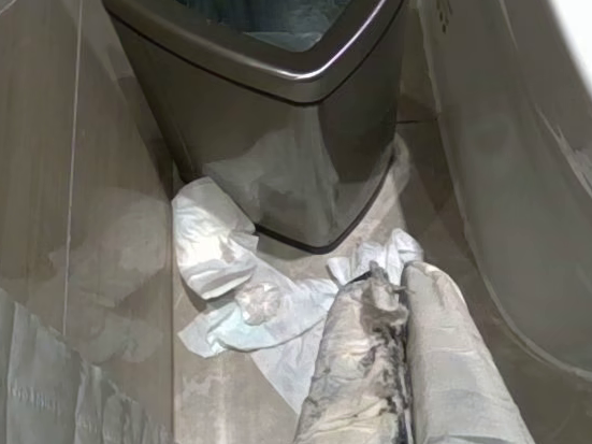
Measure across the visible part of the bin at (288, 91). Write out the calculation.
Real size ≈ 22.0 cm
Opposite edges: (143, 91), (398, 91)
Apparent size = 398 − 143 = 255 px
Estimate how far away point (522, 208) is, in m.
0.653
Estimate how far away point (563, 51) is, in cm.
36.4
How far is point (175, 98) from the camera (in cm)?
59.1
